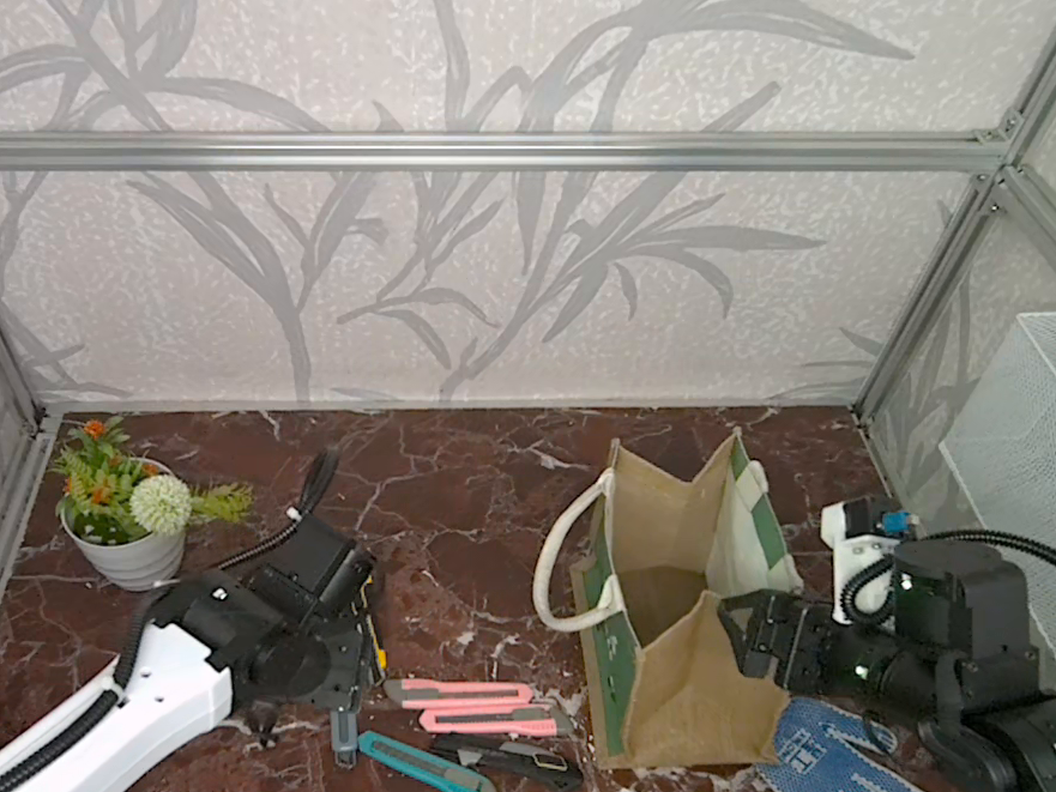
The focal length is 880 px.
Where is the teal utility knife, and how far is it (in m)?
(472, 790), 0.876 m
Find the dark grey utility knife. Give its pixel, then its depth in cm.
(517, 765), 89.8 cm
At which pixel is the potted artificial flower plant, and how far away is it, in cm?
(126, 517), 93.4 cm
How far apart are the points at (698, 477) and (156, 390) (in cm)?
76.4
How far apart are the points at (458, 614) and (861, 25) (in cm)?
74.1
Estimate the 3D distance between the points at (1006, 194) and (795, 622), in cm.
66.2
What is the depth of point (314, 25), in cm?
88.4
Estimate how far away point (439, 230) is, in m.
1.066
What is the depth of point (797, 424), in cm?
122.0
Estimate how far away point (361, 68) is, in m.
0.913
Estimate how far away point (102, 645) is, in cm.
100.2
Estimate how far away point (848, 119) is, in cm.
96.3
